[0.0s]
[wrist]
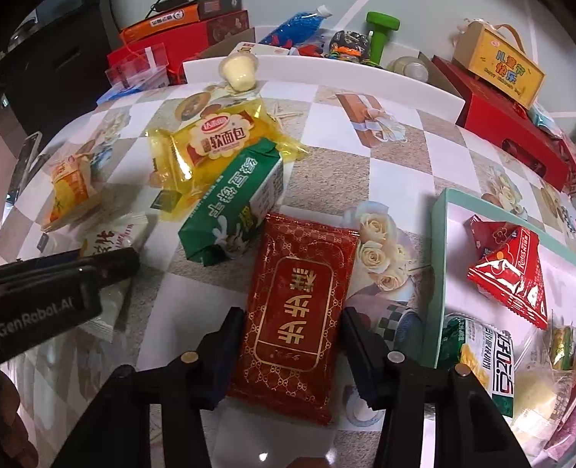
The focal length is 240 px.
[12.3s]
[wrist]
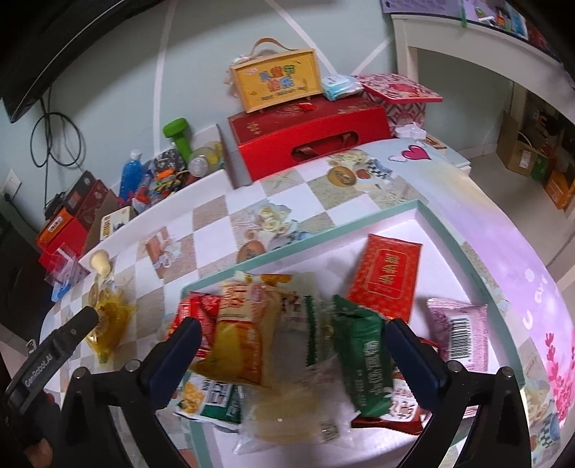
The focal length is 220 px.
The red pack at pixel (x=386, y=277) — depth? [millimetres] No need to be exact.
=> 176
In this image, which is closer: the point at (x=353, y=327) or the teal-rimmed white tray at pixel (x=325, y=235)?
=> point at (x=353, y=327)
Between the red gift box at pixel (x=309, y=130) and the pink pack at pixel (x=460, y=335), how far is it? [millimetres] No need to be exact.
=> 409
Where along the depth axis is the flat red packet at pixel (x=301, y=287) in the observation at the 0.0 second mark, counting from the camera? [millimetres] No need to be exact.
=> 122
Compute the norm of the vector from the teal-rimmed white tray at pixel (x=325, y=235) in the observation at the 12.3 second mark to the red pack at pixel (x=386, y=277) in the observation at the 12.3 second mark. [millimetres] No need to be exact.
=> 80
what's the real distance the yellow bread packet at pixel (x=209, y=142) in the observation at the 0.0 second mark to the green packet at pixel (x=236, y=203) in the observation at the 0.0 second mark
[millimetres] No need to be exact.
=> 55
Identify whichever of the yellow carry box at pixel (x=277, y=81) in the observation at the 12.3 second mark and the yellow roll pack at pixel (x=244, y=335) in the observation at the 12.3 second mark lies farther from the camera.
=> yellow carry box
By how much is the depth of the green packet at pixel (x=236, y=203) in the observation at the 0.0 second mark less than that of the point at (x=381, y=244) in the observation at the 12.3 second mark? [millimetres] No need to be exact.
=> 100
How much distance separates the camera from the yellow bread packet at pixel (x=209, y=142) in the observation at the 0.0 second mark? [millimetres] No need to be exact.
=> 137
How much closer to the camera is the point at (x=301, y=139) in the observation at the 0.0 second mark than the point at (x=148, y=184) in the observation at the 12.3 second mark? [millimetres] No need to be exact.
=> 285
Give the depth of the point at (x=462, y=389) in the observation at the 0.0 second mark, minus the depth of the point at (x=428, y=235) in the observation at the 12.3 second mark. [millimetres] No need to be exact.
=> -167
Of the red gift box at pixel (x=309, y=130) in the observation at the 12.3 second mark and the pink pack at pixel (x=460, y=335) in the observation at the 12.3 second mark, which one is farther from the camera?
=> red gift box
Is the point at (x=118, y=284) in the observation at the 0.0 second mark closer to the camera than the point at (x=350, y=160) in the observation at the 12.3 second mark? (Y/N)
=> Y
